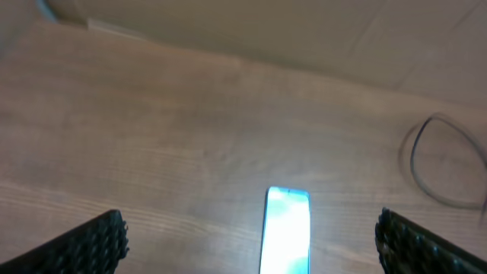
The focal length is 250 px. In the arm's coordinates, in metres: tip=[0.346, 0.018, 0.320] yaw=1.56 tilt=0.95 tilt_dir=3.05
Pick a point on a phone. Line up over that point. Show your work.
Phone: at (284, 256)
Where the gripper would land: (219, 258)
Error right in the image ~ 0.102 m
Error up in the image ~ 0.004 m
Image right, in the arm's axes = (cos(yaw), sin(yaw)) = (cos(1.56), sin(1.56)) = (0.011, 1.000)
Image up, in the arm's axes = (-sin(yaw), cos(yaw)) = (-1.000, 0.011)
Move = error right * image right + error up * image up = 0.102 * (0.011, 1.000) + 0.004 * (-1.000, 0.011) = (-0.003, 0.102) m
Goal = tip + move = (0.346, 0.018) + (-0.003, 0.102) = (0.343, 0.120) m
Length of the move = sqrt((-0.003)**2 + 0.102**2) = 0.102 m
Lined up before the move (within 0.02 m)? 0.102 >= 0.02, so no
